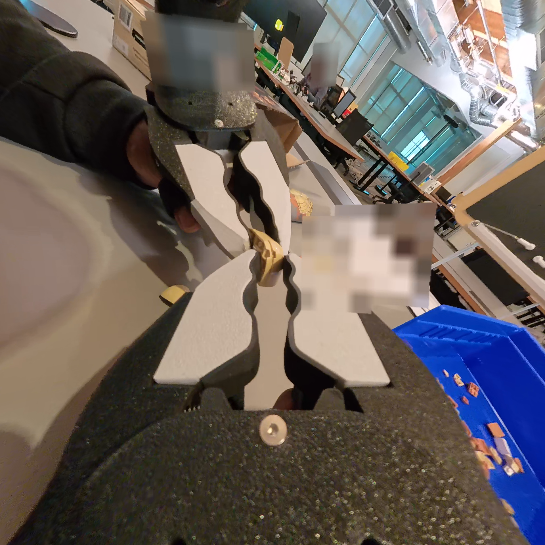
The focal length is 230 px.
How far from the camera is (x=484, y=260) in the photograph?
215.7 centimetres

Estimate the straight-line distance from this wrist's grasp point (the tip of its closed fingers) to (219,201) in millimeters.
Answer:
49

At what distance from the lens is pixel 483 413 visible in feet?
1.114

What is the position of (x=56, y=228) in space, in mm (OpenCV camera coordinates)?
(-161, -33, 171)

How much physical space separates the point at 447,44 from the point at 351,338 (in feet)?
24.349

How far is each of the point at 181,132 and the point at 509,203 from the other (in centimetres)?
59.3

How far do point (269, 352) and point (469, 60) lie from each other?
7.465 metres

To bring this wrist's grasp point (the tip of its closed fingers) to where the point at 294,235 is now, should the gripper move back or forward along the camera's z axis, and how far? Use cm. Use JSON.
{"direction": "forward", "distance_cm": 21.0}

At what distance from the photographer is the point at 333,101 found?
3.390 meters

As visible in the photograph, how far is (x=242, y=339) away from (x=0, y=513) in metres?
0.126

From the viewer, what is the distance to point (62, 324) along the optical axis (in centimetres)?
13.9

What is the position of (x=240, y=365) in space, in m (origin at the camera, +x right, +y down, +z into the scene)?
(-0.010, 0.028, 0.069)

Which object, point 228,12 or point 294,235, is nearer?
point 228,12

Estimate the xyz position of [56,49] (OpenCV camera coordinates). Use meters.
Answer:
(-0.174, -0.179, 0.184)

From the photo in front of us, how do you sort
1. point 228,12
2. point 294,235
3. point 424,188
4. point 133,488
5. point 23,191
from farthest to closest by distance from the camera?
point 424,188 > point 294,235 > point 23,191 > point 228,12 > point 133,488

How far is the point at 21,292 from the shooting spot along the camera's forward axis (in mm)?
138

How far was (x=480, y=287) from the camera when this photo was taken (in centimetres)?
168.6

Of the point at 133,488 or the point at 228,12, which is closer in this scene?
the point at 133,488

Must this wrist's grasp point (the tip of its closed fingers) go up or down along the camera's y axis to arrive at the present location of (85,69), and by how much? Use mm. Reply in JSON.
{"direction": "up", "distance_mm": 156}

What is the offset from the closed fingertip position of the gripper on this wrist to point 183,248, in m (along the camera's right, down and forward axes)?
(-0.087, -0.014, 0.082)

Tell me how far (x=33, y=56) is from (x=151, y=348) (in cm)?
26.0

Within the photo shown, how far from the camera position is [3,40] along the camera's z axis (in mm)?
167

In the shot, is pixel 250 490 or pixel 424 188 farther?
pixel 424 188

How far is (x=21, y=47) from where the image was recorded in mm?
172

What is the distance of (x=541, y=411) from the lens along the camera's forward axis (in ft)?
1.062

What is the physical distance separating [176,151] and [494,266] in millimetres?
2842

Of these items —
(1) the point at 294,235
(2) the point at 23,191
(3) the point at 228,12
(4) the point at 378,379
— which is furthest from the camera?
(1) the point at 294,235
